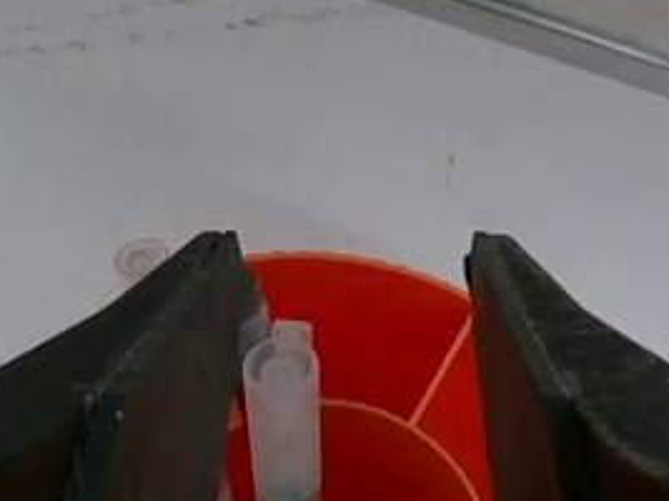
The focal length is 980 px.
Q1. Check whether the distance from the camera to the point at <216, 361> is below 8 centimetres.
A1. no

Q2. Give an estimate of the distance between the point at <534, 231> and the point at <537, 186>. No need to be exact. Write numbers in words.
A2. two centimetres

Q3. In terms of distance to the camera, which is greater: the point at <537, 186> or the point at <642, 417>?
A3. the point at <537, 186>

Q4. What is the distance between the camera and the point at <534, 231>? No need to be exact. Write numbers in words.
A4. thirty-five centimetres

Q5. Find the distance between the point at <331, 206> and the camera. No need to be exact. Write numbers in words.
A5. thirty-five centimetres

Q6. Depth to the point at <354, 364>, please. No need to be exact. Write numbers in words.
A6. twenty-four centimetres

Q7. How long would a straight line from the point at <331, 206> to the point at <642, 417> be? No need to be exact. Write numbers in words.
A7. twenty-seven centimetres

